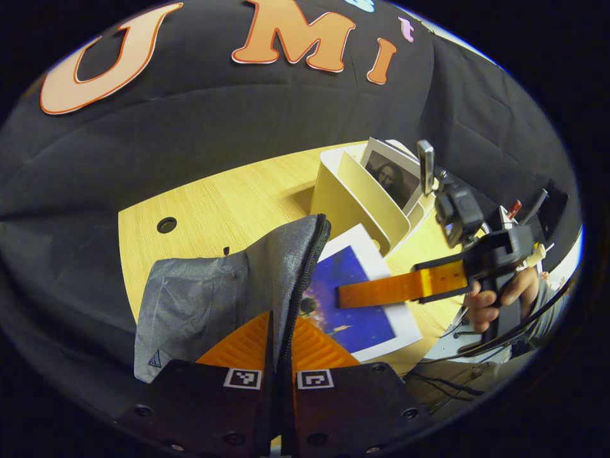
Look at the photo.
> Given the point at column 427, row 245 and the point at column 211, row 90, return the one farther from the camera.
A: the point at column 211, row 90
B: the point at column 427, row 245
B: the point at column 427, row 245
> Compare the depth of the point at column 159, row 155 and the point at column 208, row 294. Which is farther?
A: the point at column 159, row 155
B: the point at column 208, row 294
A: the point at column 159, row 155
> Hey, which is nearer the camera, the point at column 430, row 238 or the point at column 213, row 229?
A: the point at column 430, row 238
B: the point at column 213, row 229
B: the point at column 213, row 229
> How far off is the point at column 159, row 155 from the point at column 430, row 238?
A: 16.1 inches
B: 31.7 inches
B: 31.7 inches
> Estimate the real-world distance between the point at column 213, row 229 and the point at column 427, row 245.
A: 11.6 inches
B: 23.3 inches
B: 23.3 inches
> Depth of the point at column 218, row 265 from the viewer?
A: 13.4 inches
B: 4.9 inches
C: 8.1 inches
A: 13.4 inches
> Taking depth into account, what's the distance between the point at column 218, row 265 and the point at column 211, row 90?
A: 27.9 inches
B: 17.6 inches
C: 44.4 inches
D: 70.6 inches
B: 17.6 inches
